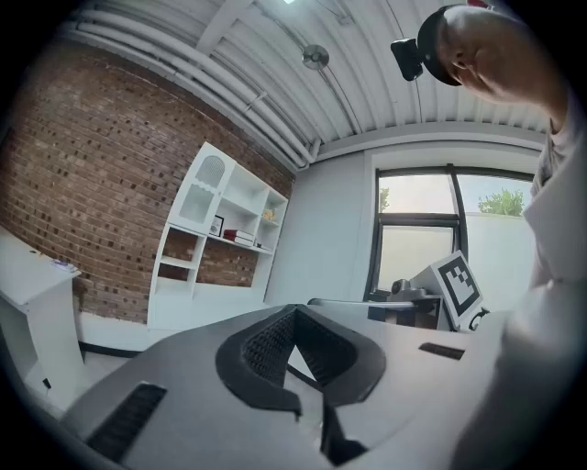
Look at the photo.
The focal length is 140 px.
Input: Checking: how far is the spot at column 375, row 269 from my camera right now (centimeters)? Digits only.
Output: 129.6
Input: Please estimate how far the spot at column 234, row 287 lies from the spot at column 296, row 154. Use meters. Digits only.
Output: 1.717
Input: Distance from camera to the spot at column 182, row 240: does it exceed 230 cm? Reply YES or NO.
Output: NO
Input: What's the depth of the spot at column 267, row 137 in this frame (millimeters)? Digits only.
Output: 1426
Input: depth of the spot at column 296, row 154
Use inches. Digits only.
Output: 63.1
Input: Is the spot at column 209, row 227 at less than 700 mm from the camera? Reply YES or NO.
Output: NO
